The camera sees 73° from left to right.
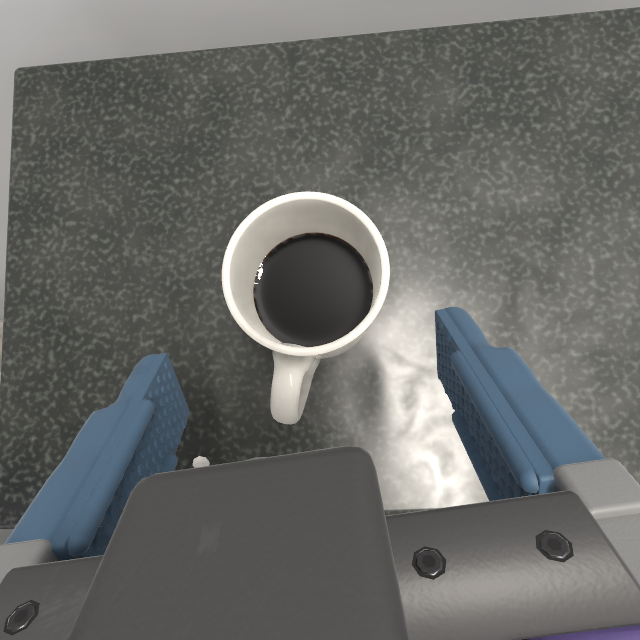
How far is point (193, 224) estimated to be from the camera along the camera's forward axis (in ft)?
1.018

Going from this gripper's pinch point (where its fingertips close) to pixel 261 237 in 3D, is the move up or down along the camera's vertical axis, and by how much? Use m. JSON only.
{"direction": "up", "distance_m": 0.060}

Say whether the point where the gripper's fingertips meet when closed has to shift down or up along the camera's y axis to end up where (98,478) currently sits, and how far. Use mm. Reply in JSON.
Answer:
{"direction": "down", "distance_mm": 22}

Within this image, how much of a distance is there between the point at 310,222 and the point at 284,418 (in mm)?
107

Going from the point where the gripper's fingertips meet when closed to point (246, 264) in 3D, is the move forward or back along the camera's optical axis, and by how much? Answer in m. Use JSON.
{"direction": "forward", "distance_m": 0.073}

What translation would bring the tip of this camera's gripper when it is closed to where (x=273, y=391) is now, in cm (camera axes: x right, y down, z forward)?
(-1.7, 1.9, 5.1)

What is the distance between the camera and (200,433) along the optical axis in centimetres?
29.1

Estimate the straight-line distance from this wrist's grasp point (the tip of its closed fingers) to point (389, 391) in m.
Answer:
0.142

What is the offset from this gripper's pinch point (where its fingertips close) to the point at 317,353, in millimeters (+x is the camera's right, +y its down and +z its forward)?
(4, -1, 40)

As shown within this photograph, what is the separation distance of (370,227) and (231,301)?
0.074m

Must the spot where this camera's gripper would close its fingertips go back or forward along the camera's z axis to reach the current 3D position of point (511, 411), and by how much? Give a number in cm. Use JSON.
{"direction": "back", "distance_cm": 5.8}

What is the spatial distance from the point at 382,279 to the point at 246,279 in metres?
0.078

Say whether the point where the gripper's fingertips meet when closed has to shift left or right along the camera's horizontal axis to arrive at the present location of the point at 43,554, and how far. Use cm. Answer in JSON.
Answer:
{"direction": "left", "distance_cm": 5.0}

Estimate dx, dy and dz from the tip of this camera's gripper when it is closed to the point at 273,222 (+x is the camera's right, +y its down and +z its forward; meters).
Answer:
(-0.019, -0.067, 0.067)

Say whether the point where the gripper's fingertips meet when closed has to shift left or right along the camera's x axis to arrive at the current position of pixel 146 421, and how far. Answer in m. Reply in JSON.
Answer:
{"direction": "left", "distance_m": 0.045}

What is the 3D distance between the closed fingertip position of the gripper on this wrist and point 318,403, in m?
0.137

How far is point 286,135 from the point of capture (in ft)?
1.031

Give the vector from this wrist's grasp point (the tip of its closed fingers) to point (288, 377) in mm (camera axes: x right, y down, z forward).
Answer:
(-10, 12, 48)

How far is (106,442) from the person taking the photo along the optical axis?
0.113m

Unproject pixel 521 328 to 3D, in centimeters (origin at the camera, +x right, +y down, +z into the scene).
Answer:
(13.4, 0.6, 28.6)
